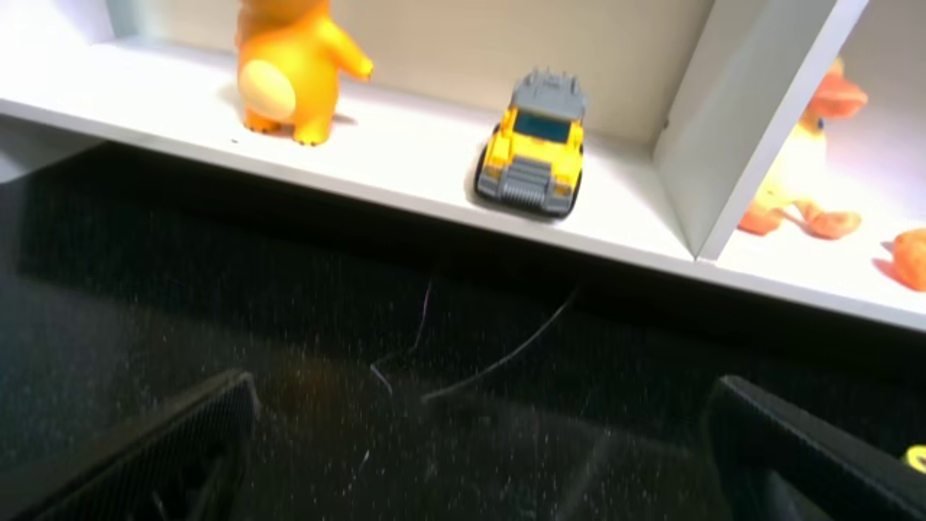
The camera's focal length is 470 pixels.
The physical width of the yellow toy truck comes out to 5.3 cm.
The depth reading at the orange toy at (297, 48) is 28.5 cm.
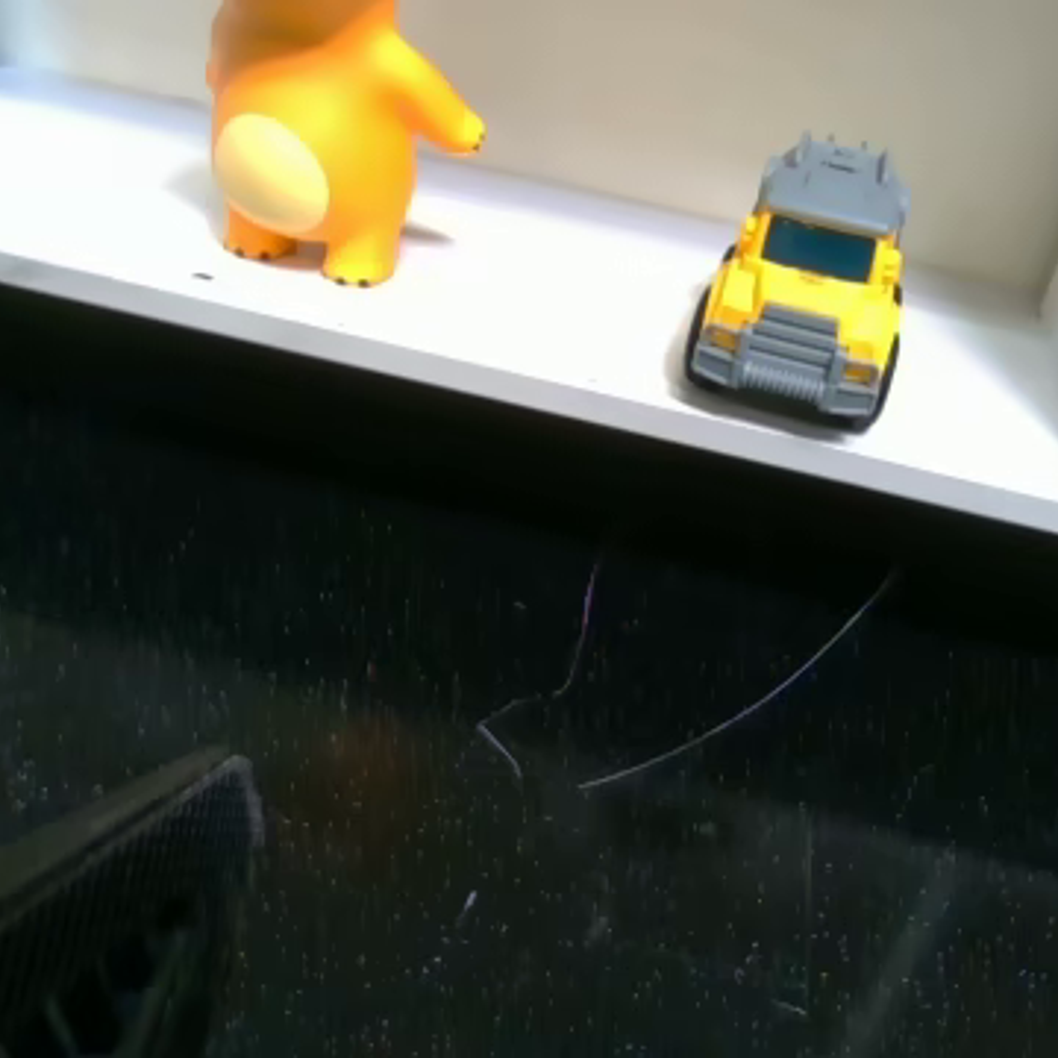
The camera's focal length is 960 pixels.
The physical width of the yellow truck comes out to 5.2 cm.
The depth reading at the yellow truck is 27.5 cm.
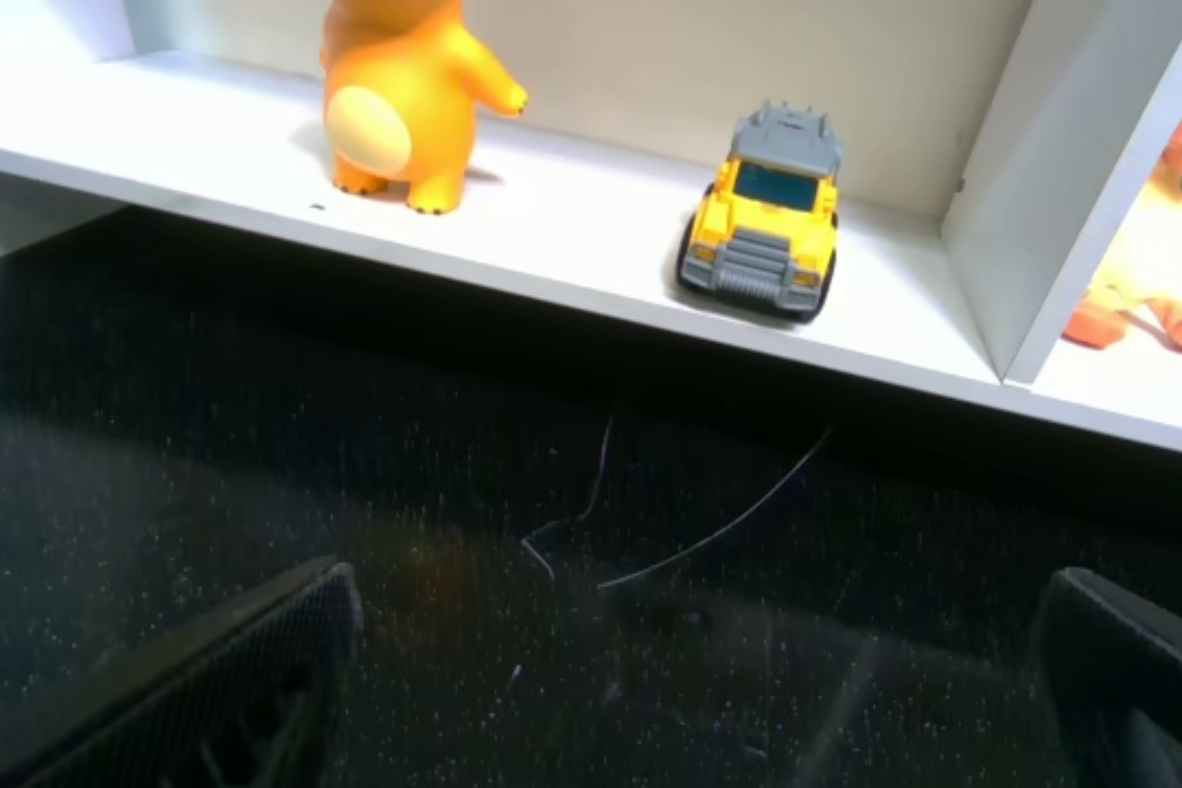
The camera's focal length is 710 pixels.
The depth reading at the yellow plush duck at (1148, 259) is 33.4 cm.
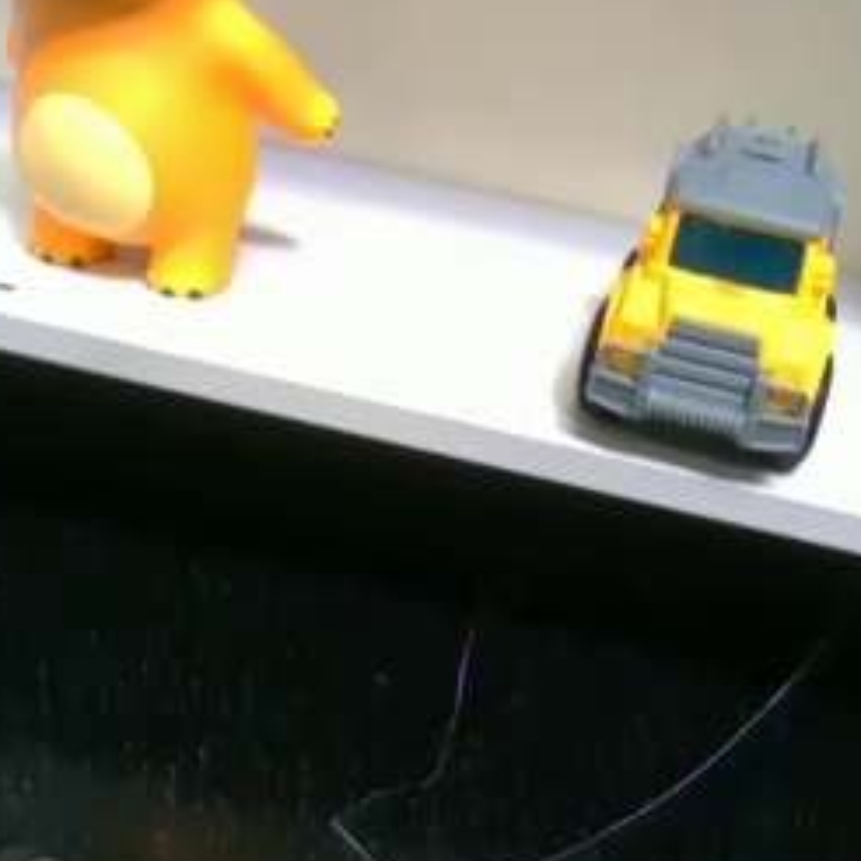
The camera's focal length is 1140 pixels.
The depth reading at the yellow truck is 27.5 cm.
